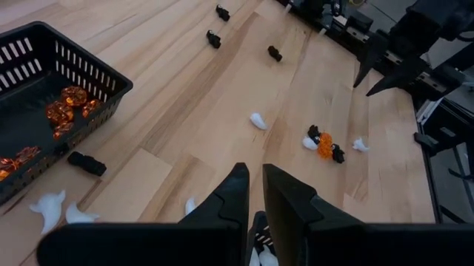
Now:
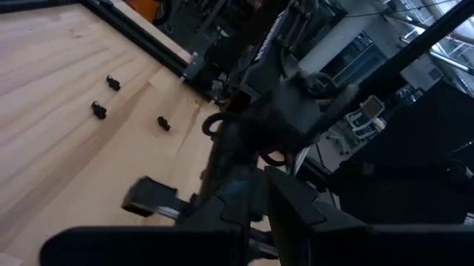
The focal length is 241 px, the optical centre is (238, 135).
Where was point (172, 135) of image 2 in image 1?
[284, 66]
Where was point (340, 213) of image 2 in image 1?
on the gripper
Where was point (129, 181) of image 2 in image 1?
[248, 111]
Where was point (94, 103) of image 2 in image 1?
[209, 32]
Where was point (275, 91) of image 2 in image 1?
moved
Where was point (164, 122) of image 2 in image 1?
[275, 52]
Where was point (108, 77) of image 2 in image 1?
[218, 6]
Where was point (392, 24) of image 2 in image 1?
out of view
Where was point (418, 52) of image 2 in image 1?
out of view
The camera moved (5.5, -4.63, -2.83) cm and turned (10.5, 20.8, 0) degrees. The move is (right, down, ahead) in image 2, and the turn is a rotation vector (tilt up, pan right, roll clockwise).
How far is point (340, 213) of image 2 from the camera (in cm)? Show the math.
Match in image 1: it moves with the camera, so can't triangulate
Depth ≈ 6.3 cm
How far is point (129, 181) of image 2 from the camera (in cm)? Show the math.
Match in image 1: (248, 111)
Lens distortion: small
Without the rotation = (248, 111) rotated by (-10.5, -20.8, 0) degrees = (158, 156)
Shift in x = 158 − 129 = 29 px
Pixels from centre = 158 − 238 = -80 px
Depth = (focal length × move right − pixels from centre × move ahead) ÷ shift = (241 × 5.5 − (-80) × (-2.83)) ÷ 29 = (1325.5 − 226.4) ÷ 29 = 1099.1 ÷ 29 = 37.9 cm
